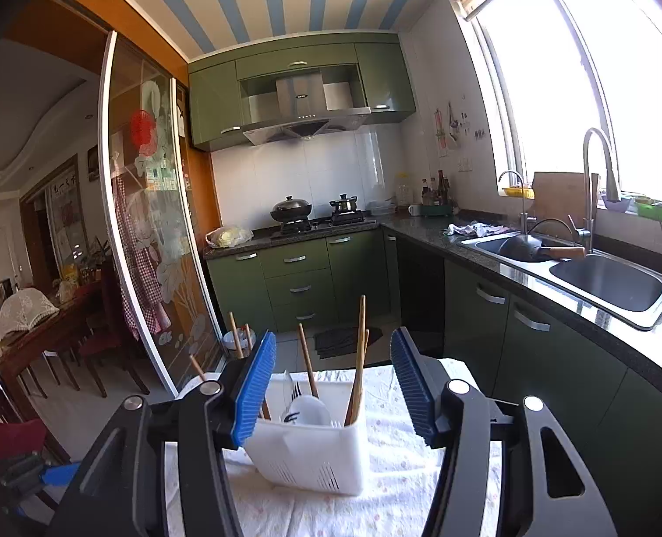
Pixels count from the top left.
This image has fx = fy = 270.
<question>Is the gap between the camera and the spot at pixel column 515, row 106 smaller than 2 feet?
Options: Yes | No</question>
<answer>No</answer>
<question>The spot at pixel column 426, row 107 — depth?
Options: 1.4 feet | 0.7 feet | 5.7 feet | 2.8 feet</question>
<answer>5.7 feet</answer>
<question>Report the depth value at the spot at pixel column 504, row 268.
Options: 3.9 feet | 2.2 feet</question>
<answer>2.2 feet</answer>
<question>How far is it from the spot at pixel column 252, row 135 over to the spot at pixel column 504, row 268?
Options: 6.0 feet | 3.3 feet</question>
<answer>6.0 feet</answer>
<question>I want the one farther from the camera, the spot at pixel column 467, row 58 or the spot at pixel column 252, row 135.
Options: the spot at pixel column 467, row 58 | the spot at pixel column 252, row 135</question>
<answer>the spot at pixel column 252, row 135</answer>
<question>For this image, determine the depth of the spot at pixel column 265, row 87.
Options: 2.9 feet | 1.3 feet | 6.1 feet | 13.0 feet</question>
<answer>6.1 feet</answer>
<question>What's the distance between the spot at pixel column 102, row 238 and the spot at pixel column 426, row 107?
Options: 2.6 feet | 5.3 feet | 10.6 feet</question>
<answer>10.6 feet</answer>
